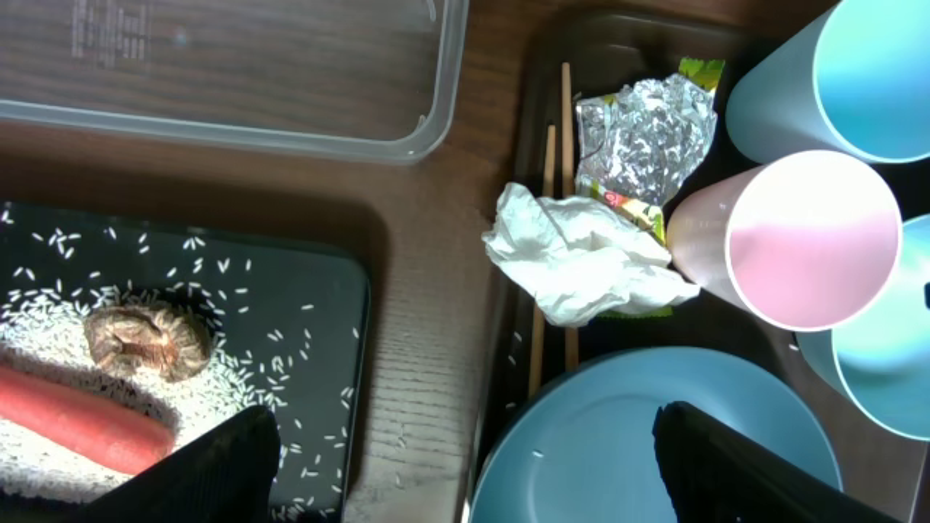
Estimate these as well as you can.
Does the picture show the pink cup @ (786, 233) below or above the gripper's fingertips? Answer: Above.
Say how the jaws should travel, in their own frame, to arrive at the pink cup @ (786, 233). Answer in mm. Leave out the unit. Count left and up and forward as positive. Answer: -165, -21, 154
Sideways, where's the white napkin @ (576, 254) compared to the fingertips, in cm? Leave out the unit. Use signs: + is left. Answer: -5.6
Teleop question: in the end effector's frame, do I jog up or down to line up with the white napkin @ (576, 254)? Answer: down
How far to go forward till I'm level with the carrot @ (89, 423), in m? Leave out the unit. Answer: 0.116
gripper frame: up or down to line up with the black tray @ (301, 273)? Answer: down
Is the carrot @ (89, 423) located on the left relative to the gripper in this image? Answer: Yes.
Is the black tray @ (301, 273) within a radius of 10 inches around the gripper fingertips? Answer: Yes.
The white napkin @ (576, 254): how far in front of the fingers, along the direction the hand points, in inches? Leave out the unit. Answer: 6.0
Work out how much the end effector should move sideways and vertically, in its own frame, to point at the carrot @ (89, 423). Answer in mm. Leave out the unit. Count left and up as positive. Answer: 203, -116
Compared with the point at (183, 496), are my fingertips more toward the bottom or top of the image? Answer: Top.
